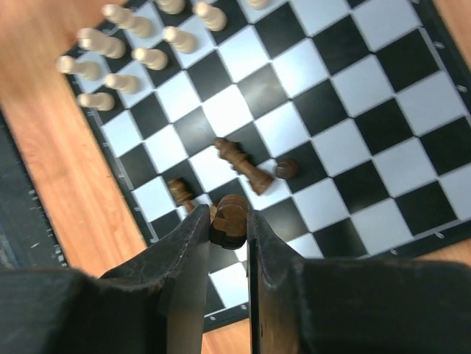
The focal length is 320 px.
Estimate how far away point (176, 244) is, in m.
0.096
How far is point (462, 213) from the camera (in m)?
0.210
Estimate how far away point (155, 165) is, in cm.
27.3
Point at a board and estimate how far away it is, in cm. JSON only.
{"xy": [330, 82], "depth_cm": 22.4}
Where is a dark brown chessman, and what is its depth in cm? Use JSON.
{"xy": [260, 180], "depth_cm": 23.5}
